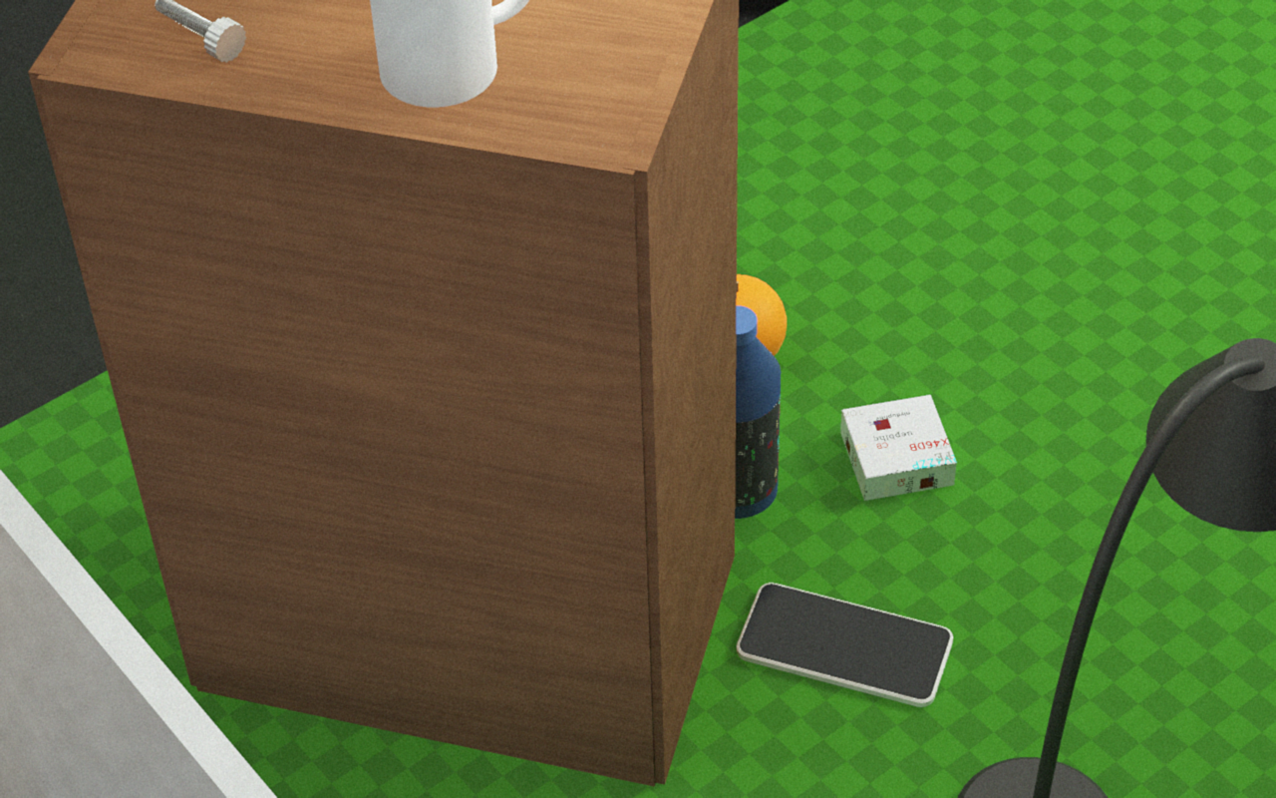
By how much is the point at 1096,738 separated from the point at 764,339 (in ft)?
1.425

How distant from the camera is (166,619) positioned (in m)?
1.923

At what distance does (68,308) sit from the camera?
3228 millimetres

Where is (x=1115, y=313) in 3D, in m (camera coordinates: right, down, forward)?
(0.408, -0.073, 2.122)

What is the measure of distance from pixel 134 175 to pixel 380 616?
410 millimetres

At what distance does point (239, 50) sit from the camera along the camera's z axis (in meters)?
1.443

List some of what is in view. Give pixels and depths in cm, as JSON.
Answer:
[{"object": "bolt", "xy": [215, 33], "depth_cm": 142.4}]

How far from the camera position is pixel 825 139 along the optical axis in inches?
89.87

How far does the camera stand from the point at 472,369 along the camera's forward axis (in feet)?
4.995

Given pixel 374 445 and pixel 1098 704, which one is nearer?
pixel 374 445

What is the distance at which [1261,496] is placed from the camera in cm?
159.5

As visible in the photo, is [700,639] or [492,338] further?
[700,639]

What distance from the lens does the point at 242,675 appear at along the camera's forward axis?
72.64 inches

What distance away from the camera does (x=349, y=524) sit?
1.672m

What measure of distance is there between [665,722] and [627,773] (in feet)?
0.217

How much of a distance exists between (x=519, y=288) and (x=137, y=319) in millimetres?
273

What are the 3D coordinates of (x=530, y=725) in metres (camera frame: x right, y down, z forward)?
(-0.077, 0.236, 1.793)
